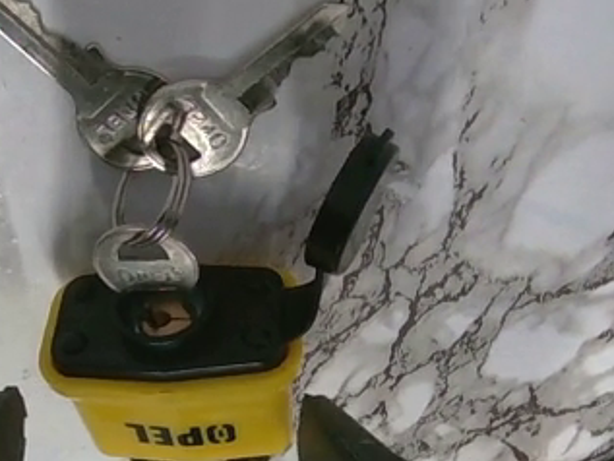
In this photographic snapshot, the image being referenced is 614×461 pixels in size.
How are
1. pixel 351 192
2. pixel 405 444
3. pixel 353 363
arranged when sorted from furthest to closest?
pixel 405 444 > pixel 353 363 > pixel 351 192

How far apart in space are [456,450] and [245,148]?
11.4 centimetres

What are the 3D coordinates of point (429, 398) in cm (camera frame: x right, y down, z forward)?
(3.0, 4.2, 19.1)

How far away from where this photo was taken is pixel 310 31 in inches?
4.96

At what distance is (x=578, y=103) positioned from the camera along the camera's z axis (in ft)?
0.462

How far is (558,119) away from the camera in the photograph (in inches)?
5.61

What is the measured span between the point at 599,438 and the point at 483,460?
0.099 ft

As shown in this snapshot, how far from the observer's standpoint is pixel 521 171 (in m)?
0.149

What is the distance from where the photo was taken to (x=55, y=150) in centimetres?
13.4

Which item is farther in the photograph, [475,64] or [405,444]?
[405,444]

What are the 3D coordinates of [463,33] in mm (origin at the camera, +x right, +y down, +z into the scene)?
(24, -31, 130)

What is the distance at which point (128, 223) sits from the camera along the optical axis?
0.146m

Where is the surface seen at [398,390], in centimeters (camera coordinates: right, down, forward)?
(2.2, 3.9, 18.8)

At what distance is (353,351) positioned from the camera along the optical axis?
178mm

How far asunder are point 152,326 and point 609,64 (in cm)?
8.9

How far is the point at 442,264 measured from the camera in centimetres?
16.2

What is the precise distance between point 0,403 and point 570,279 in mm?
119

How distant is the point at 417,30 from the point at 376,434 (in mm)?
111

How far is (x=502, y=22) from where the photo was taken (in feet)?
0.425

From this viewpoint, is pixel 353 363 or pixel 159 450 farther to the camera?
pixel 353 363

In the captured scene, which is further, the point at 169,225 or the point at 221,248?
the point at 221,248

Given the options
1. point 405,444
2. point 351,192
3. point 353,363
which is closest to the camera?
point 351,192
